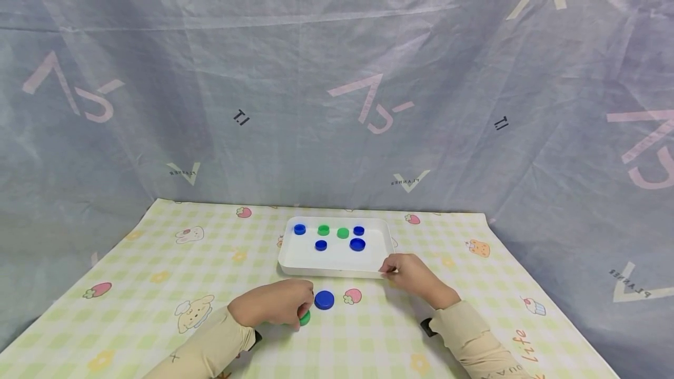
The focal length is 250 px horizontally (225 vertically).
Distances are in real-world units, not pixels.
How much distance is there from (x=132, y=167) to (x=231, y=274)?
392 millimetres

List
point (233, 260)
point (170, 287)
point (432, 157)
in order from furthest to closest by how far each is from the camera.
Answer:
point (432, 157) → point (233, 260) → point (170, 287)

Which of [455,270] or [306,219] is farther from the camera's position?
[306,219]

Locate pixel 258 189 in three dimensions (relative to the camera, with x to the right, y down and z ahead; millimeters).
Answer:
(-222, 1, 709)

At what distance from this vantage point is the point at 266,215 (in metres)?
0.740

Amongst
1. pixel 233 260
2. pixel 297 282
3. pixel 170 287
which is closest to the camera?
pixel 297 282

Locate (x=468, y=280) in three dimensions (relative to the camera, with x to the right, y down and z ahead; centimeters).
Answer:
(30.5, 23.3, 57.6)

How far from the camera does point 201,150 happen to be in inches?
24.43

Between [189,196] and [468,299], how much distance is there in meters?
0.783

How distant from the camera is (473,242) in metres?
0.700

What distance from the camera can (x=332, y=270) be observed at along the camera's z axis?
54.3 cm

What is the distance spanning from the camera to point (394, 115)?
0.569m

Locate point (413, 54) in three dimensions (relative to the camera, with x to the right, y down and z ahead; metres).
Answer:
(0.150, -0.291, 0.483)

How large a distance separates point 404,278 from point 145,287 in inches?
20.52

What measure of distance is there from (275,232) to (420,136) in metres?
0.473

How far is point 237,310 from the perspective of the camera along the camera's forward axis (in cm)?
35.9

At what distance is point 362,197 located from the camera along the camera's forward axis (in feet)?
2.499

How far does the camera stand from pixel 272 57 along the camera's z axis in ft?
1.571

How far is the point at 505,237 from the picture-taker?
73.8cm

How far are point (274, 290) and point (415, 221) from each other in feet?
1.669

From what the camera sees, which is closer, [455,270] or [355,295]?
[355,295]

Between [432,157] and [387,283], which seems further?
[432,157]

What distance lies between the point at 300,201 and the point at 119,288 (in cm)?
45.0
